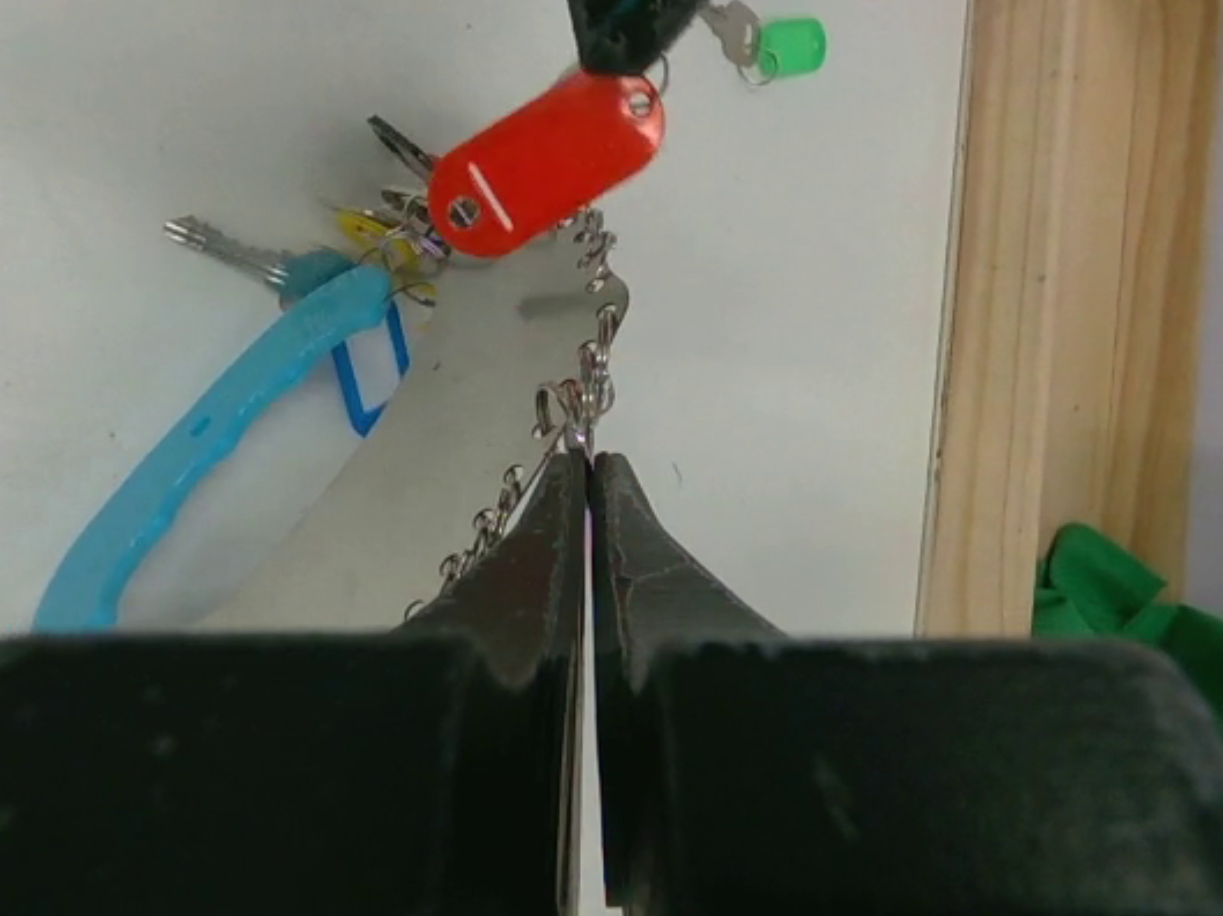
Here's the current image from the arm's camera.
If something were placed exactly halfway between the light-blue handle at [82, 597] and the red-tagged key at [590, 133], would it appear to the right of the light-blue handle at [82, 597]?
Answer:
yes
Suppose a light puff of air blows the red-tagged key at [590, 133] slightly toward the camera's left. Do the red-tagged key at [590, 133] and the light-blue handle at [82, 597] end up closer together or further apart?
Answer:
closer together
